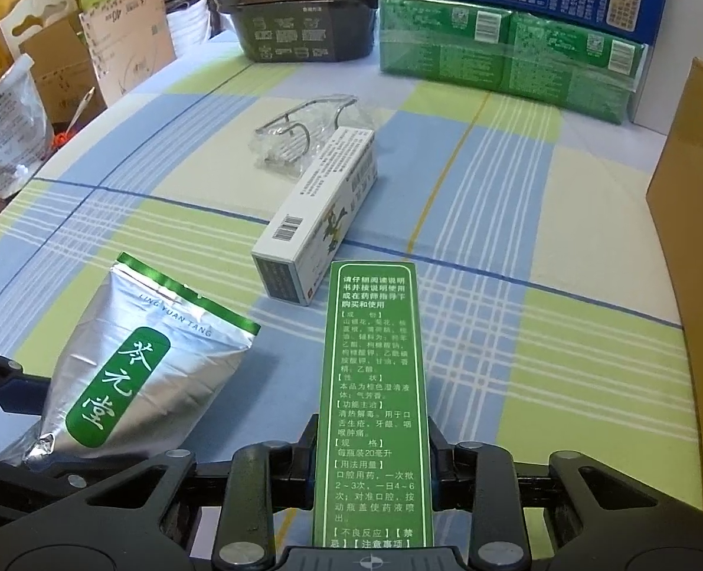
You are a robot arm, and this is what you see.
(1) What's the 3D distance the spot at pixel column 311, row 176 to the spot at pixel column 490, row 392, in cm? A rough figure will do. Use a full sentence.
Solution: Measured point to point, the spot at pixel column 311, row 176 and the spot at pixel column 490, row 392 are 16 centimeters apart.
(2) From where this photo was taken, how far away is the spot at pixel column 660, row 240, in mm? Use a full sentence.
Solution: From the viewpoint of this photo, the spot at pixel column 660, row 240 is 263 millimeters away.
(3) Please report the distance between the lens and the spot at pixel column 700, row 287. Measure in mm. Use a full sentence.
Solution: From the lens, the spot at pixel column 700, row 287 is about 195 millimeters away.
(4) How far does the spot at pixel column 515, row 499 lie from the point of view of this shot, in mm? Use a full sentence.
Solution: Seen from the camera, the spot at pixel column 515, row 499 lies at a depth of 68 millimeters.
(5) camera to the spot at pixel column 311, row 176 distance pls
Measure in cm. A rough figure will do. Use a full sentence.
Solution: The camera sees the spot at pixel column 311, row 176 at a depth of 26 centimeters.
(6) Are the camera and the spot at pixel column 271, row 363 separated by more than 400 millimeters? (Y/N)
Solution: N
